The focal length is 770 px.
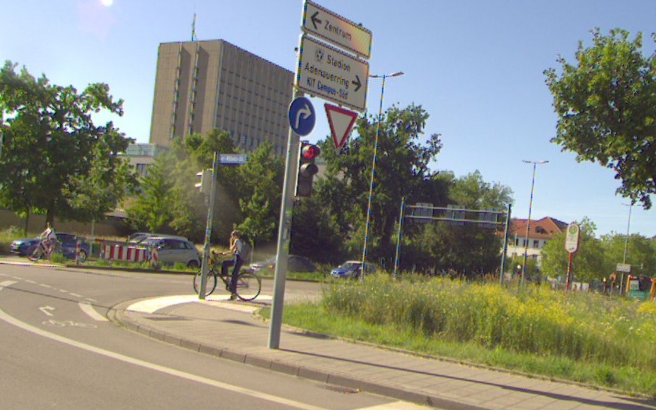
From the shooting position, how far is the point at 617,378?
11.5 m

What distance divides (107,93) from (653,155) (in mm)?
43686

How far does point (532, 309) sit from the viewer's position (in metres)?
14.9

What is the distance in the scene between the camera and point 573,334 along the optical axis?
13279 mm

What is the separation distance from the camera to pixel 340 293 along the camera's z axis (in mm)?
16551

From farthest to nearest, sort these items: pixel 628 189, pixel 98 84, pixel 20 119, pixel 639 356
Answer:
pixel 98 84
pixel 20 119
pixel 628 189
pixel 639 356

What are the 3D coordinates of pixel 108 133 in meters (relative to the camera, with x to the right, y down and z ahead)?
(-15.49, -4.74, 56.40)

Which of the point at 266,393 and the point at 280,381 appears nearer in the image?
the point at 266,393

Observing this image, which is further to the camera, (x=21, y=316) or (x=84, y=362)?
(x=21, y=316)

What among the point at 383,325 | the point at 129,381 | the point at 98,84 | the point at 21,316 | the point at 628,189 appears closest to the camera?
the point at 129,381

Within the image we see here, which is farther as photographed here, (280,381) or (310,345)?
(310,345)

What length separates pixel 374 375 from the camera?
1065cm

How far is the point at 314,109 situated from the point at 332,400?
500 cm

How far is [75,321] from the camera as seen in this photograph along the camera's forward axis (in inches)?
545

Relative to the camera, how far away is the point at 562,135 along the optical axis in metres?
26.3

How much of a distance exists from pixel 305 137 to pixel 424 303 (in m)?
4.61

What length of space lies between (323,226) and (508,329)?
6627 centimetres

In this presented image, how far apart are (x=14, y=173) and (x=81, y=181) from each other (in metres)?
4.27

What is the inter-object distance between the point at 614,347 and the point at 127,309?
9771mm

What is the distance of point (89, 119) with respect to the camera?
57.6 meters

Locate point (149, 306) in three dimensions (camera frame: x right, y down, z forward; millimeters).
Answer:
(-3929, 2178, 17147)

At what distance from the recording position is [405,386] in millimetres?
9991

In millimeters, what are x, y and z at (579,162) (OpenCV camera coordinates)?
(9292, -1476, 28366)
